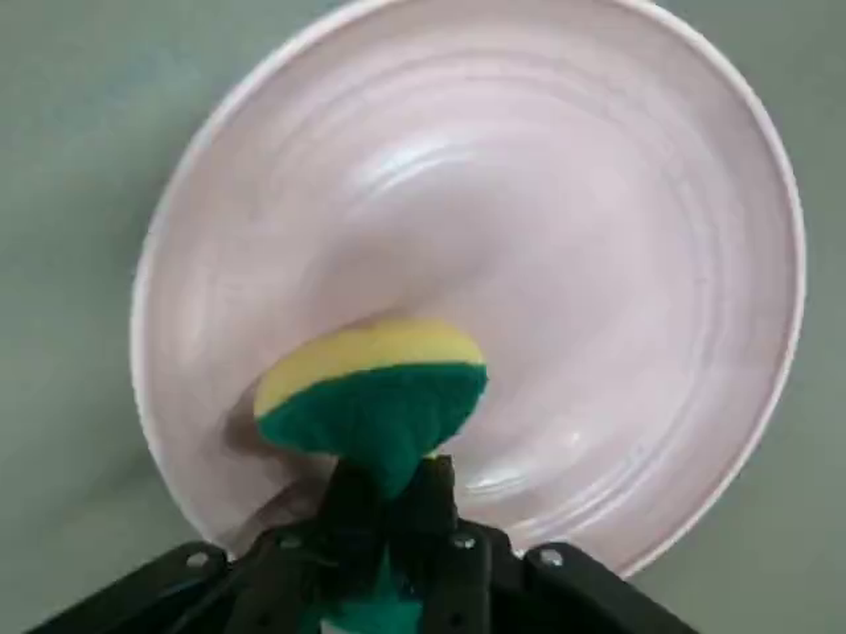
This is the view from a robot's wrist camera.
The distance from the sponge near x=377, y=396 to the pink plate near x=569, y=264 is 0.075m.
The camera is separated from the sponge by 0.141m.
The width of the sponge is 0.053m.
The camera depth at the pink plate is 0.165m.
